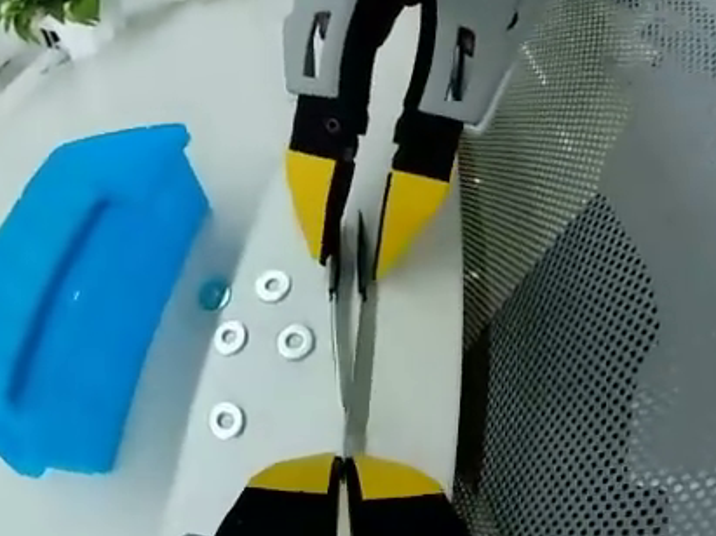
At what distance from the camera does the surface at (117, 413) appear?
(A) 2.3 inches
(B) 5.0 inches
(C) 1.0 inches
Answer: (B)
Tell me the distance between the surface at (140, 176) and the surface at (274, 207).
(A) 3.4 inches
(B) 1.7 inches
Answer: (A)
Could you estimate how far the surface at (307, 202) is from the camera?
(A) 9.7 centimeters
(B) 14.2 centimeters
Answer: (B)
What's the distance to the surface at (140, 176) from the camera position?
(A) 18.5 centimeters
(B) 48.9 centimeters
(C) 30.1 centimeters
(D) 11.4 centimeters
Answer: (A)
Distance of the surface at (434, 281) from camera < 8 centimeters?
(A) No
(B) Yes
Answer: (A)
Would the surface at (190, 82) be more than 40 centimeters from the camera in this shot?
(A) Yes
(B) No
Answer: (B)
